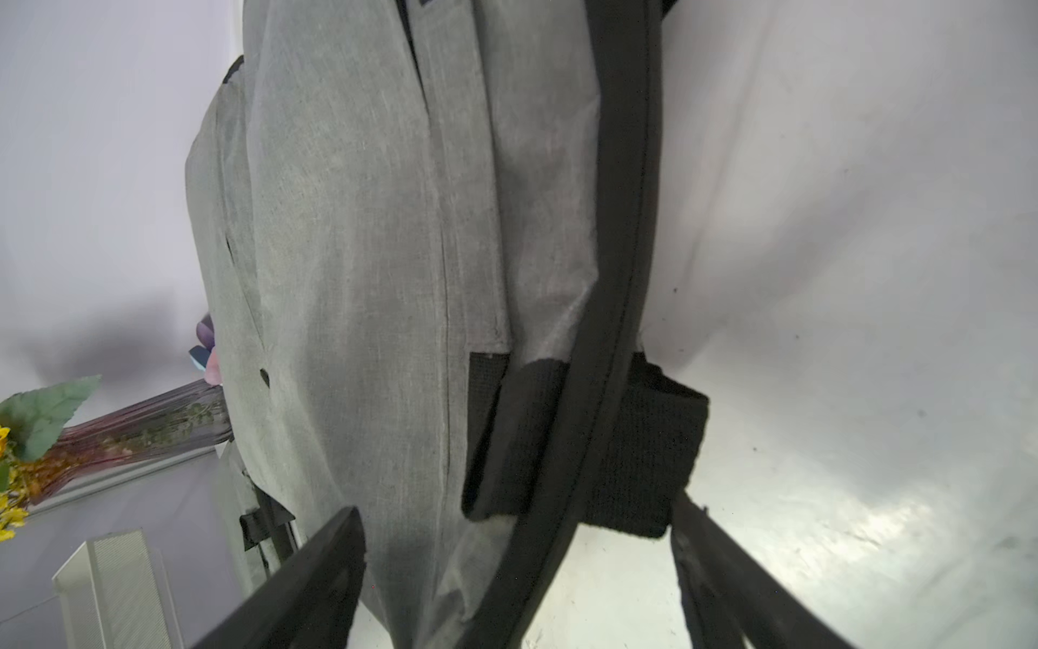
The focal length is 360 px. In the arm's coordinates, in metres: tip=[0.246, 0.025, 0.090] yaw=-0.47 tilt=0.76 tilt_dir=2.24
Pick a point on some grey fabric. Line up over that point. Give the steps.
Grey fabric: at (391, 204)
Where the gripper would land: (635, 424)
Error right in the picture ~ -0.070 m
Error up in the picture ~ 0.083 m
Picture right, in the arm's axes = (cos(yaw), sin(yaw)) = (cos(-0.47), sin(-0.47)) = (0.892, -0.453)
Picture up, in the arm's axes = (-sin(yaw), cos(yaw)) = (0.453, 0.892)
Move = error right * picture right + error up * picture up = -0.070 * (0.892, -0.453) + 0.083 * (0.453, 0.892) = (-0.025, 0.106) m
Goal = tip + move = (0.246, 0.025) + (-0.025, 0.106) = (0.221, 0.131) m
Distance to move = sqrt((-0.025)**2 + 0.106**2) = 0.109 m
Lined up to begin with (within 0.02 m)? 0.109 >= 0.02, so no
